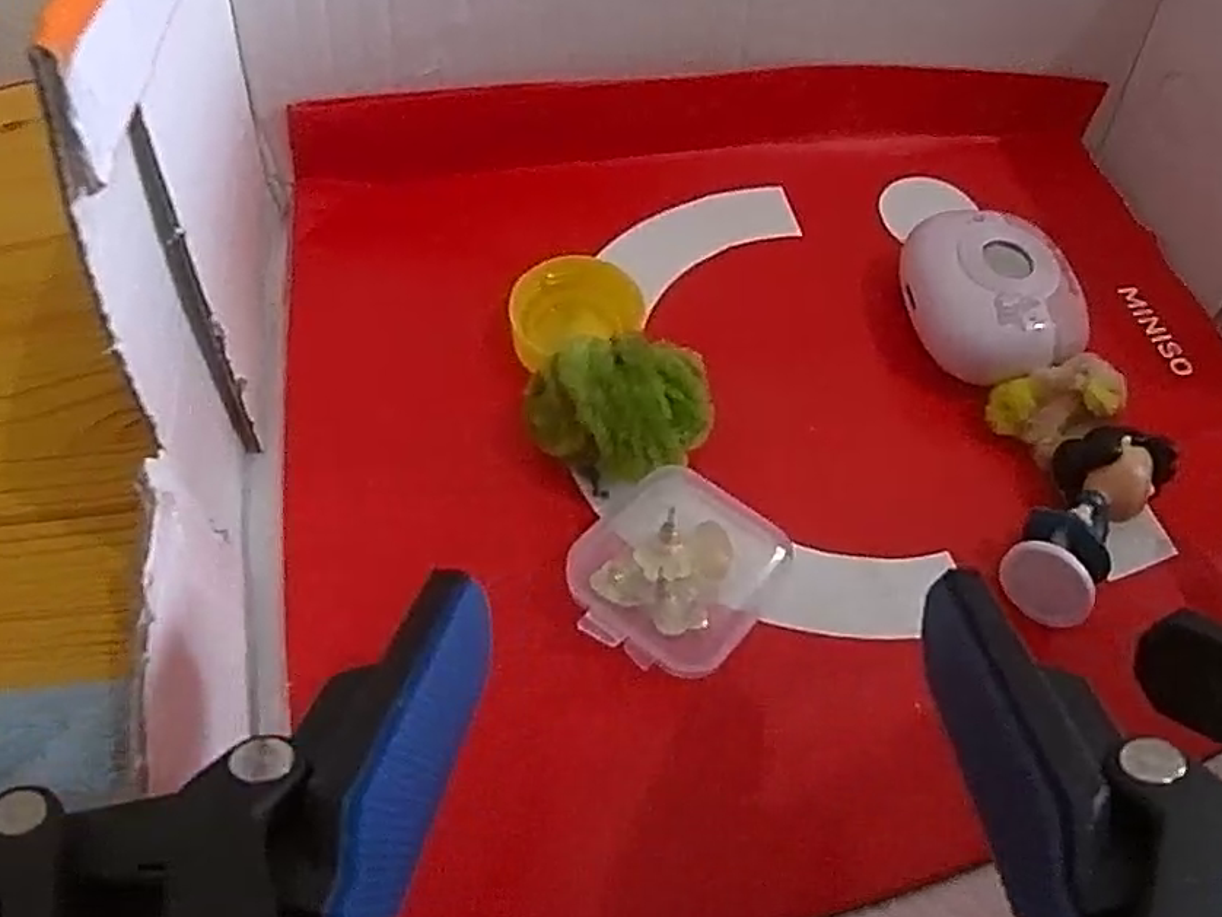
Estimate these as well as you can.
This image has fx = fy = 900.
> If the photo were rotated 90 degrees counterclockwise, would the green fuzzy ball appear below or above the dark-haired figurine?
below
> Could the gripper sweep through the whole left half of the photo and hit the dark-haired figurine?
no
